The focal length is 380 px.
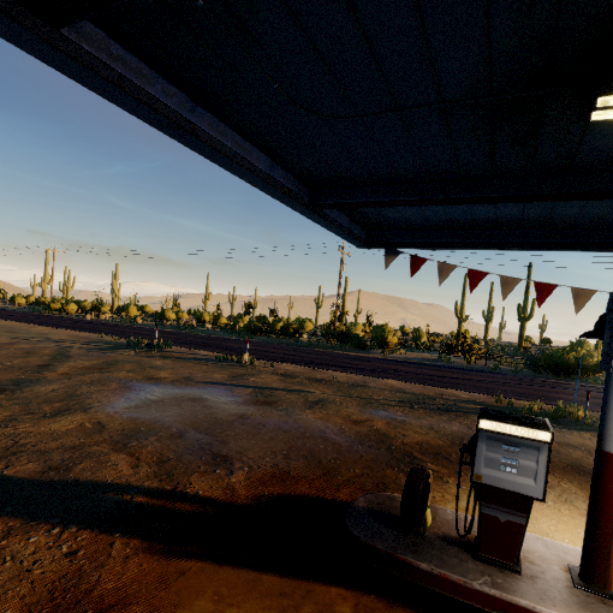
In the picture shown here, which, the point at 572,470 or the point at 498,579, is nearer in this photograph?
the point at 498,579

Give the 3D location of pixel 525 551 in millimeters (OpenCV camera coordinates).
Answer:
(2488, 2785, 4165)

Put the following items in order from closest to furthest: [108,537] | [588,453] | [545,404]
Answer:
[108,537]
[588,453]
[545,404]

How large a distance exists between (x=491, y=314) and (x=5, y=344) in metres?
64.5

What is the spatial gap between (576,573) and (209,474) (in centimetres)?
476

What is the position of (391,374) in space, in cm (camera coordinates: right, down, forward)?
(375, 306, 1682)

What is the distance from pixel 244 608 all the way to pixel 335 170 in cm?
450

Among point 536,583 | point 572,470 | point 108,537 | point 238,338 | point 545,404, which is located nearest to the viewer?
point 536,583

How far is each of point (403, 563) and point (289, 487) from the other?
88.9 inches

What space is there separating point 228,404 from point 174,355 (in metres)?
9.00

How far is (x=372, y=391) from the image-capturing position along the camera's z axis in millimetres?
12954

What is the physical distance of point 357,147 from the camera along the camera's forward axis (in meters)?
3.89

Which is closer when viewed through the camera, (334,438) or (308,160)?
(308,160)

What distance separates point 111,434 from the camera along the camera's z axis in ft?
23.5

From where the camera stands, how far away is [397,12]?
2198mm

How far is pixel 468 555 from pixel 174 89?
526cm

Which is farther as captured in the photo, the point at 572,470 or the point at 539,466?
the point at 572,470

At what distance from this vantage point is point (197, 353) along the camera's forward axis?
1894 centimetres

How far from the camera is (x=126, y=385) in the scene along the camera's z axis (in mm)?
11395

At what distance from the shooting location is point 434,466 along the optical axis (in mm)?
6817

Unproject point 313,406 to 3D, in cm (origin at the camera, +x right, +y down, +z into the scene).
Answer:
(18, 281, 1048)

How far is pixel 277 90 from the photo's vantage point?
121 inches

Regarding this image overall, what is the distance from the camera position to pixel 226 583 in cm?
350
